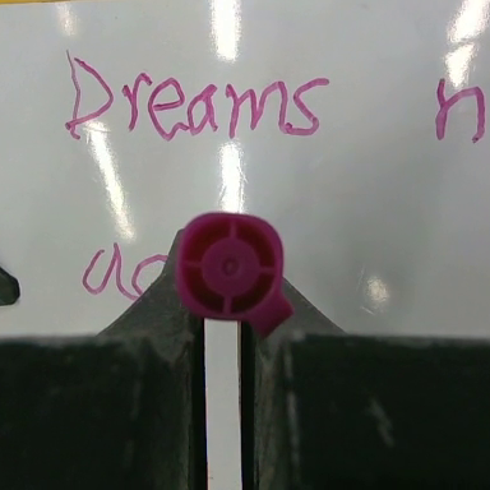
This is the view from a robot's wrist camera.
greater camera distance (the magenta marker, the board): the board
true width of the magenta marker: 0.014 m
